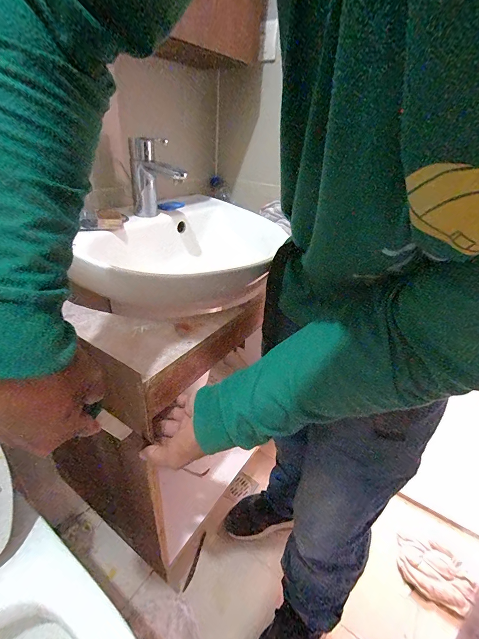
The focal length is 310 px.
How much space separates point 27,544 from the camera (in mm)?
501

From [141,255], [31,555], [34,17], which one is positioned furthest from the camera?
[141,255]

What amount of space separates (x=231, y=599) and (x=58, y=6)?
1064mm

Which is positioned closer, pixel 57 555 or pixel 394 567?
pixel 57 555

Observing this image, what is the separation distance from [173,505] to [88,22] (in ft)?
2.771

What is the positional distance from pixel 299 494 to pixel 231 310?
12.62 inches

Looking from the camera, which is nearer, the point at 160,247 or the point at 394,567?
the point at 160,247

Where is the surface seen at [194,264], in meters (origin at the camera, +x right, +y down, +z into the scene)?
(-0.118, -0.144, 0.812)

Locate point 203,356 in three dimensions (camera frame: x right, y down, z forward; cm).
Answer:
(-5.7, 5.9, 49.0)

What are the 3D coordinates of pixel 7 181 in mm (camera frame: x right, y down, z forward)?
(-142, -85, 190)

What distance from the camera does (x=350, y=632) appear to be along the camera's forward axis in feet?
2.513

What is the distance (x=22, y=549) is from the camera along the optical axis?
1.628 feet

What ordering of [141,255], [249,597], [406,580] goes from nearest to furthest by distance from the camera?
[141,255] < [249,597] < [406,580]

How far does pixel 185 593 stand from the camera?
2.592ft

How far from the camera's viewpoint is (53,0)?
0.184 m

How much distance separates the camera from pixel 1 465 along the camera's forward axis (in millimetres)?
442

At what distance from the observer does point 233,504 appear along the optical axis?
102.3 centimetres

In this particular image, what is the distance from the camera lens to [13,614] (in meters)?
0.451

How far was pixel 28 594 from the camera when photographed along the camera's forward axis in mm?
468

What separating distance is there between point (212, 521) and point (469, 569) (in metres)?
0.742

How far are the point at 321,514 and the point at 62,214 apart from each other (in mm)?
514

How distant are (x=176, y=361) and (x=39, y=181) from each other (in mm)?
282

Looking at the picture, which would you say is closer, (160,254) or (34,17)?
(34,17)
